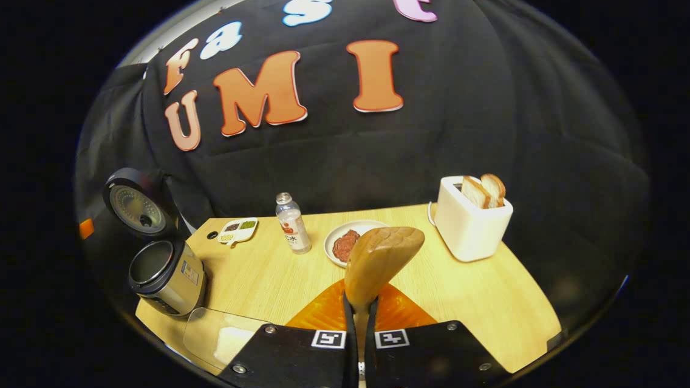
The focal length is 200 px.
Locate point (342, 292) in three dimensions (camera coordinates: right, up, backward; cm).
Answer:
(-0.2, -7.2, -11.1)

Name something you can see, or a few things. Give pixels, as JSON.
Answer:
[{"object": "spoon", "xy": [381, 259]}]

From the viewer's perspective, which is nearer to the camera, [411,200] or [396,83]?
[396,83]

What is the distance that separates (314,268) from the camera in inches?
15.21

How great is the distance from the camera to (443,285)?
11.58 inches

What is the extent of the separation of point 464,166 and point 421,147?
0.169 meters

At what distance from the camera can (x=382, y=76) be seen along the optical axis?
401mm

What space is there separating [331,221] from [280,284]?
25.6 cm

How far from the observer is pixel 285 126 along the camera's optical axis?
48.8 centimetres

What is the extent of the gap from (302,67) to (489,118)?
56.0cm

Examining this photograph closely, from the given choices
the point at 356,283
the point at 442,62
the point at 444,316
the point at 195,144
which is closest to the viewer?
the point at 356,283

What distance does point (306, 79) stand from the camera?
1.354 ft

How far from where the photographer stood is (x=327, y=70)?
1.303 ft

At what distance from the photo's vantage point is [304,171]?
562 mm

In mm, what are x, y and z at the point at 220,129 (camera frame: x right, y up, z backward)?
(-395, 227, -490)

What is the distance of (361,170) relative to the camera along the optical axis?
1.815 feet

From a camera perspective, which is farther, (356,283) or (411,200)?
(411,200)

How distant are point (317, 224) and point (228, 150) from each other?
0.391m
